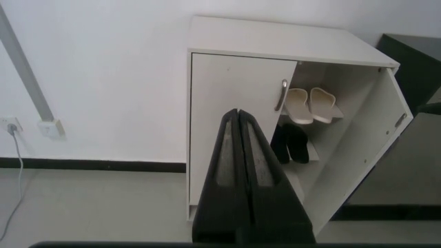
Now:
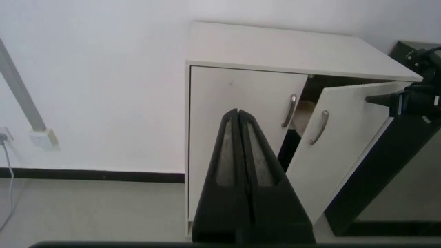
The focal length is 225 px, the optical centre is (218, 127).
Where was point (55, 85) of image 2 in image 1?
[64, 77]
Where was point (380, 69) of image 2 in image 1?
[363, 57]
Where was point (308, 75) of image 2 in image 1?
[297, 61]
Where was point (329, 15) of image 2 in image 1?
[319, 10]
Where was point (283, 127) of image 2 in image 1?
[276, 110]
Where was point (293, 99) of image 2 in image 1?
[284, 84]
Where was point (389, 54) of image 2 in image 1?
[374, 45]
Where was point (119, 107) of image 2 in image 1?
[124, 97]
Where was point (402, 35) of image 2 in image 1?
[387, 28]
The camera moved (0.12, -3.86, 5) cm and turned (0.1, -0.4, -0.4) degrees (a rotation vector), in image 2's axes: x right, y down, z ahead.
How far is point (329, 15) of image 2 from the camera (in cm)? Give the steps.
Match in image 1: (319, 10)
Lens distortion: small
Without the rotation = (319, 10) rotated by (-0.1, 0.4, 0.4) degrees = (322, 11)
Parallax in x = 322 - 329 = -7 px, too small to triangulate
Estimated depth: about 60.6 cm
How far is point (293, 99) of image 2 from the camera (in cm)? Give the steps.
Match in image 1: (284, 84)
Lens distortion: small
Without the rotation = (284, 84) rotated by (-0.1, 0.4, 0.4) degrees = (286, 85)
Parallax in y = 85 - 99 = -14 px
Pixels from centre = 85 - 127 = -42 px
Depth = (focal length * move down - pixels from centre * move ahead) / parallax = (225 * (-3.86) - (-42) * 5) / (-14) = (-868.5 - (-210)) / (-14) = -658.5 / (-14) = 47.0 cm
